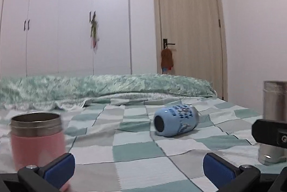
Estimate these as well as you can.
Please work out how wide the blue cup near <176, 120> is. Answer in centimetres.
7.6
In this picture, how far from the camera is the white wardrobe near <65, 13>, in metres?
2.079
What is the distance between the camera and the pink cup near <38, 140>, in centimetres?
22.8
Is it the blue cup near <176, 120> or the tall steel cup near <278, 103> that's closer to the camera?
tall steel cup
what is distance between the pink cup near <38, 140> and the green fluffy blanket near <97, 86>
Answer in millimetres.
927
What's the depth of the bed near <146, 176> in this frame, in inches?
12.1
